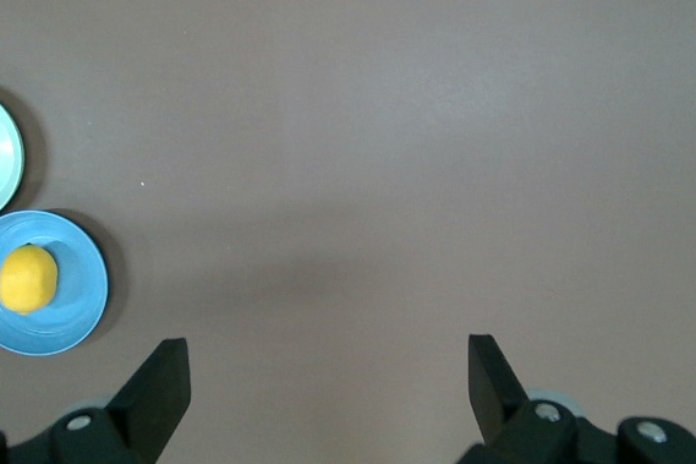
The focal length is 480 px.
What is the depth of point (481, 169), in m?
0.628
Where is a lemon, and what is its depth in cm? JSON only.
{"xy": [29, 271], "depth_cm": 59.4}
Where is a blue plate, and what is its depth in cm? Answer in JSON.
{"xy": [51, 329], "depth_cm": 64.4}
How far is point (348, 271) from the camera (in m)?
0.641
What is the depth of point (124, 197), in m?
0.643
